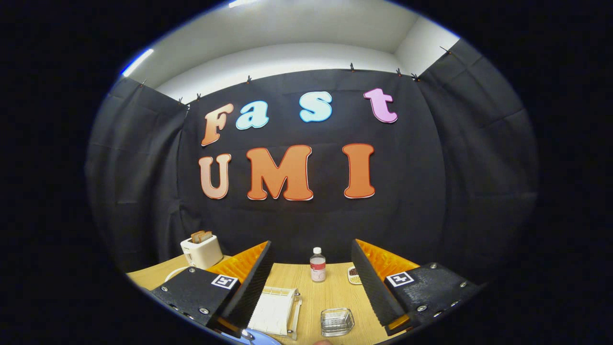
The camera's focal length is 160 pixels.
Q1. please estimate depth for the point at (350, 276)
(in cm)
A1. Its depth is about 47.7 cm.

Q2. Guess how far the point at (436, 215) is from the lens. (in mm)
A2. I'd say 635 mm.

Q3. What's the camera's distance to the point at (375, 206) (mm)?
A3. Around 707 mm.

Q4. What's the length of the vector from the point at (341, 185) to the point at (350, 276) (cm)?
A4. That's roughly 47.0 cm.

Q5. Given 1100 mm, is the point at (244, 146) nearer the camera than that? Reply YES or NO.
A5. YES

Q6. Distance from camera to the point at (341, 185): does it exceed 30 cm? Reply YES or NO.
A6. YES

